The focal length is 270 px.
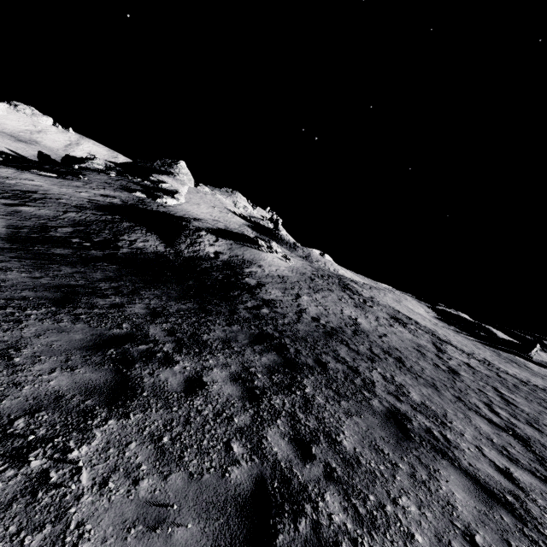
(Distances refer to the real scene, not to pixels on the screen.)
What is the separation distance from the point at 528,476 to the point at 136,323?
342 inches

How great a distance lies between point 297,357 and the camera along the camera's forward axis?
25.0 ft

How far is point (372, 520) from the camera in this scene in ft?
9.91

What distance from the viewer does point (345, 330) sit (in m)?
13.6

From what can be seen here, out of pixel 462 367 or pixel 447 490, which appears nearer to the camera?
pixel 447 490

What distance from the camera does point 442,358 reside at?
1430cm

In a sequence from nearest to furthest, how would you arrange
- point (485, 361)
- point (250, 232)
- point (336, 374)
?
point (336, 374), point (485, 361), point (250, 232)

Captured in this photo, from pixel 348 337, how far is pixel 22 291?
11298 millimetres

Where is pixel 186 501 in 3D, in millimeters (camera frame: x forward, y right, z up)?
(2596, -823, -2162)

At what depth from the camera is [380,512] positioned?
318cm

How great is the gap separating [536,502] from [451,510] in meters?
2.22

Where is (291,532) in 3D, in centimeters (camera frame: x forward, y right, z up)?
(261, 18, -247)

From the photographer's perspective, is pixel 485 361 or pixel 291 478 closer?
pixel 291 478

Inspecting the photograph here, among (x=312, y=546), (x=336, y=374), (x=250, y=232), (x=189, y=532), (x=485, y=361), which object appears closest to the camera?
(x=189, y=532)

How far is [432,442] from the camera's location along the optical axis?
5242 millimetres

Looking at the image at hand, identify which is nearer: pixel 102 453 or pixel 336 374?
pixel 102 453

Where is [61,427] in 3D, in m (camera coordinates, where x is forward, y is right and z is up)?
(2.97, -2.31, -1.68)

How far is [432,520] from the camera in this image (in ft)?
10.8

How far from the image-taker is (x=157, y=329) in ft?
21.5

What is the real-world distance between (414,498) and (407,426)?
7.13 ft

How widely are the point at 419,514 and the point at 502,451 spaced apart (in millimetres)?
4135

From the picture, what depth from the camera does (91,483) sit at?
2.49 m

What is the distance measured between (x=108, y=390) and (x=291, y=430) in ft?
8.97
